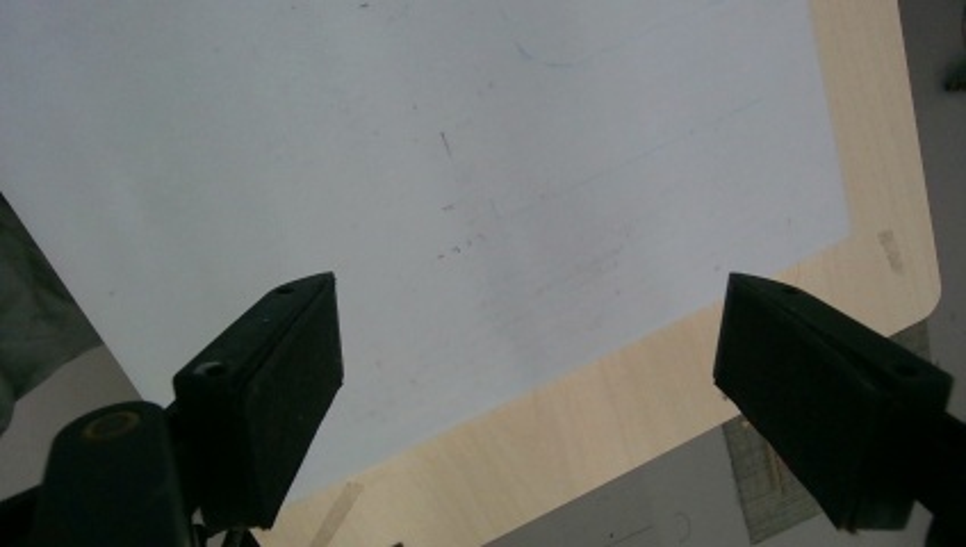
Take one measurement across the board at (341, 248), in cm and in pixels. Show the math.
Physical size ≈ 52.2 cm
Endpoints: (42, 248), (825, 248)
Size in the image = 825 − 42 = 783 px
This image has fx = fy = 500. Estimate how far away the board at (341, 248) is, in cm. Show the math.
Depth = focal length × physical size / size in the image = 500 × 52.2 / 783 = 33.3 cm
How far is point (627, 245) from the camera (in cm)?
34.6
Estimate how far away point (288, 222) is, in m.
0.298
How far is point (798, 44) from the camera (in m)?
0.337
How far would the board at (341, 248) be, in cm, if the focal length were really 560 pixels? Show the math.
Depth = focal length × physical size / size in the image = 560 × 52.2 / 783 = 37.3 cm
